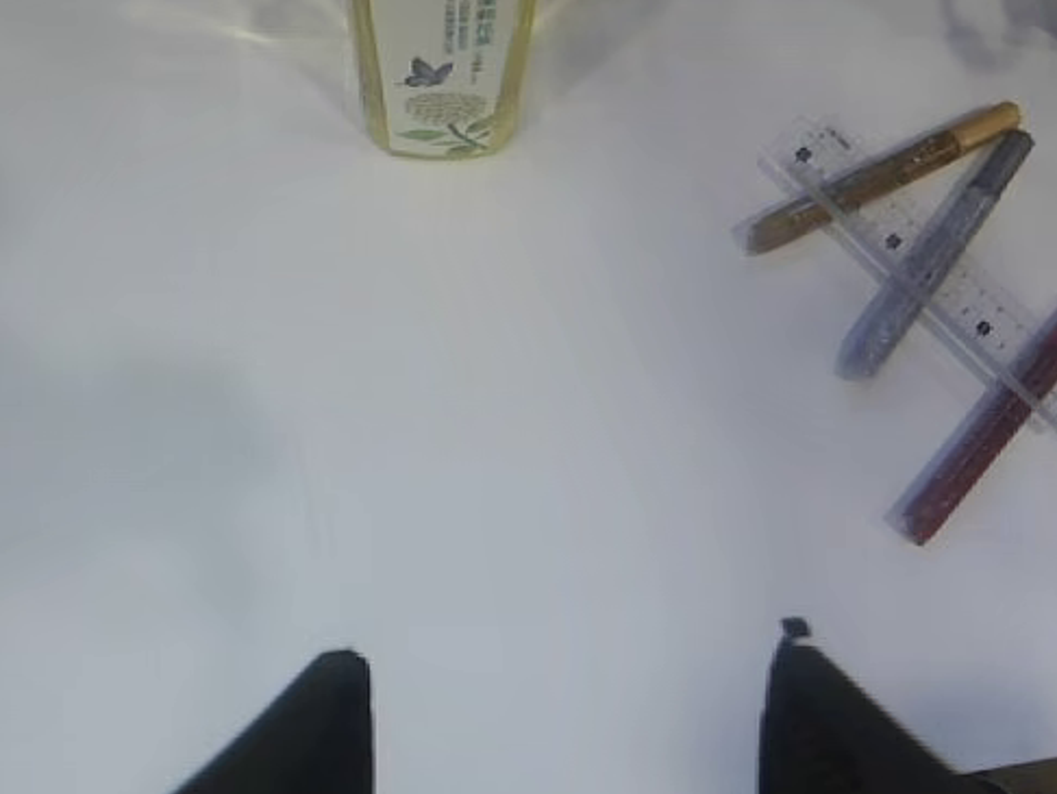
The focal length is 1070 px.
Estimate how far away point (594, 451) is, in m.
0.418
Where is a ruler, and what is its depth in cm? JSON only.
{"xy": [968, 303], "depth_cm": 44.6}
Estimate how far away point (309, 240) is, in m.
0.417
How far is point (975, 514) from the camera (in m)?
0.433
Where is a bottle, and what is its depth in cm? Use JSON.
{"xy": [444, 57], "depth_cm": 34.4}
